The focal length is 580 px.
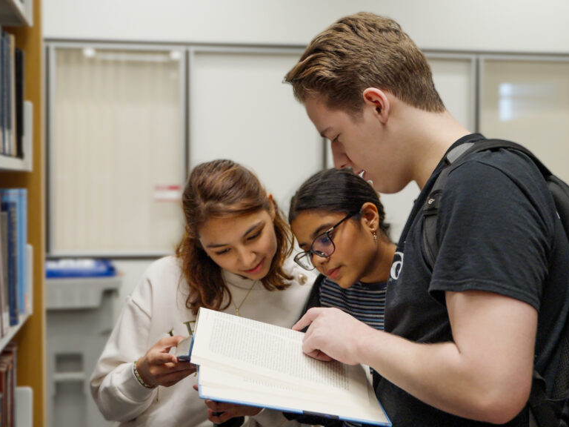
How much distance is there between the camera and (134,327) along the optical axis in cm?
147

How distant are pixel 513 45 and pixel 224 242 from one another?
9.17ft

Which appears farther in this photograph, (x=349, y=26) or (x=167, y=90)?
(x=167, y=90)

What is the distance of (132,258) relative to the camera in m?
3.40

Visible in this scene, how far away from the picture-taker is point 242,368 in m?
0.89

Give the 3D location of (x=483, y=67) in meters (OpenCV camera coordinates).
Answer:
(1.21, -0.88, 3.50)

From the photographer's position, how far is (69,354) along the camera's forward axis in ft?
10.1

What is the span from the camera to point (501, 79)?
140 inches

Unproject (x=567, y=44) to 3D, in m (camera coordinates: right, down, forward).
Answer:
(1.73, -1.04, 3.52)

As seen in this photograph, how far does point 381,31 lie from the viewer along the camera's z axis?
3.13 feet

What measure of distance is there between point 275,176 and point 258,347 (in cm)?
253

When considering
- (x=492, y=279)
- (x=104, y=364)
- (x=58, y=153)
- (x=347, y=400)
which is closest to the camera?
(x=492, y=279)

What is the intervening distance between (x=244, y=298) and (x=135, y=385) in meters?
0.38

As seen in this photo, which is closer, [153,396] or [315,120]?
[315,120]

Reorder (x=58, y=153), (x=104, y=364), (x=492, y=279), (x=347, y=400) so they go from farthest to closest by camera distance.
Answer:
1. (x=58, y=153)
2. (x=104, y=364)
3. (x=347, y=400)
4. (x=492, y=279)

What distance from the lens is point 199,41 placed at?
337 centimetres

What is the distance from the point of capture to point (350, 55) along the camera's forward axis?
0.93 metres

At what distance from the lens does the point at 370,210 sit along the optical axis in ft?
4.90

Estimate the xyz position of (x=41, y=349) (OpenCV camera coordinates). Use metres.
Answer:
(-0.73, 0.41, 1.79)

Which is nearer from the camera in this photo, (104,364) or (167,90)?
(104,364)

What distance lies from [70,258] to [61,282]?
1.30ft

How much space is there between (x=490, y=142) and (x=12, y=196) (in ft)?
4.12

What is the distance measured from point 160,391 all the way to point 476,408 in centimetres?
98
